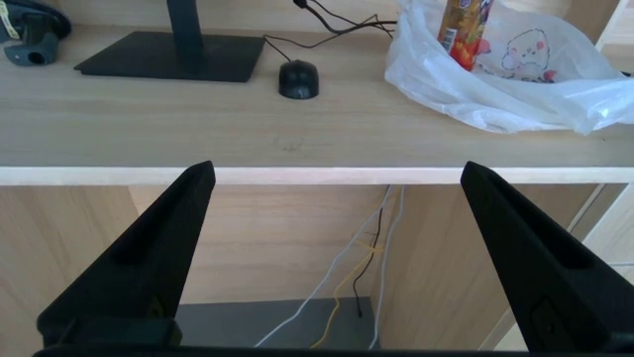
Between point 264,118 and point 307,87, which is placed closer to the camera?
point 264,118

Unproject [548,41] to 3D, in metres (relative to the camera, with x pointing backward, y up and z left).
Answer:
(-0.465, 0.206, -0.325)

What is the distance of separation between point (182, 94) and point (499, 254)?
0.380m

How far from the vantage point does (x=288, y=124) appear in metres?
0.340

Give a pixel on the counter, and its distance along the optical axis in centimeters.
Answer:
[149,118], 33.4 centimeters

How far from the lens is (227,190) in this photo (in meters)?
0.868

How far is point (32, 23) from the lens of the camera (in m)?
0.474

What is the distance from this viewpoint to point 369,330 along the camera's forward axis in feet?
3.677

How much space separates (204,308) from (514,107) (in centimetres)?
114.6

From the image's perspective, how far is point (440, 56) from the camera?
1.178ft

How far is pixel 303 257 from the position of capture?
1058 mm

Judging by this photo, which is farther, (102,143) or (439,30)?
(439,30)

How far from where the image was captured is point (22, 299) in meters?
0.533

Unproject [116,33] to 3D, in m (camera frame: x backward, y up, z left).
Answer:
(-0.571, 0.270, 0.363)

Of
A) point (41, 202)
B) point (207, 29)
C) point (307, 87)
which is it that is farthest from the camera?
point (207, 29)

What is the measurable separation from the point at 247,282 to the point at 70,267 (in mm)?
574

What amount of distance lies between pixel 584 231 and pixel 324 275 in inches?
33.39

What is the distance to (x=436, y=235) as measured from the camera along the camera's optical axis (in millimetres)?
698
